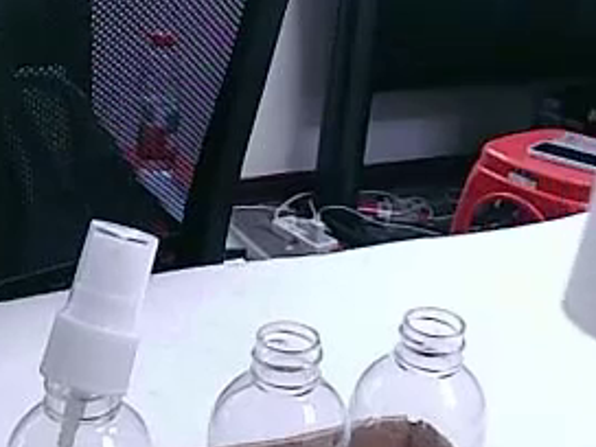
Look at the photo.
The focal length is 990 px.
- depth separation the point at (121, 380) to the point at (472, 213): 7ft
- more distant: the point at (228, 139) or the point at (305, 200): the point at (305, 200)
- the point at (489, 99) camera range: 10ft
- the point at (305, 200) ↔ the point at (228, 139) distance: 7ft
- distance between the point at (121, 380) and the point at (406, 189): 9ft
- distance from camera to the point at (500, 112): 10ft
